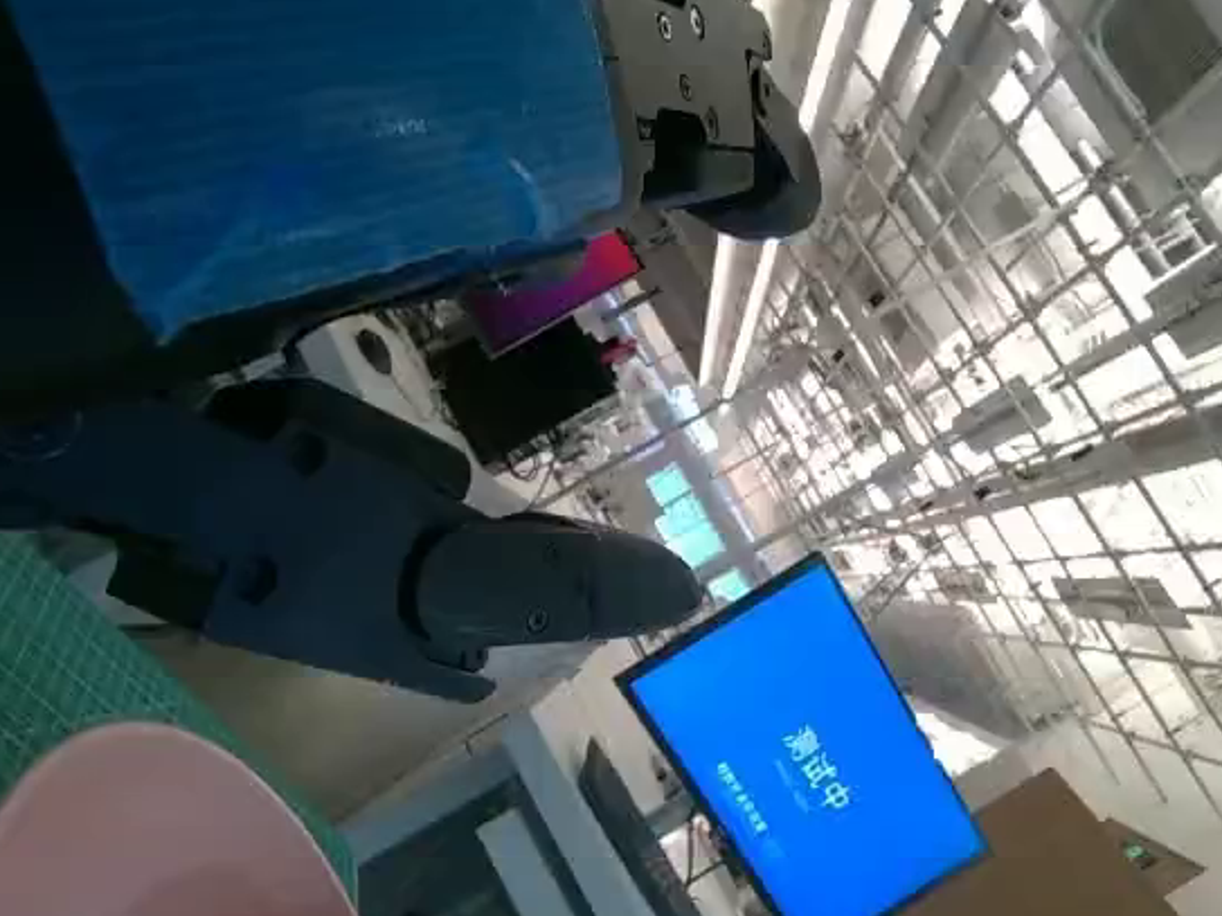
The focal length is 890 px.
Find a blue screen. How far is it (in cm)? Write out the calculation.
Pixel: (802, 752)
Edge pixels: (715, 614), (906, 900)
Span in the image = sqrt((906 - 715)^2 + (900 - 614)^2) = 344 px
Real span: about 48.7 cm
Distance from the camera = focal length * real span / span in the image = 890 * 48.7 / 344 = 126.0 cm
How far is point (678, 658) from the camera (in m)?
1.197
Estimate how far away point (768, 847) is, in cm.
121.2
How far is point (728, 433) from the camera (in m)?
5.806
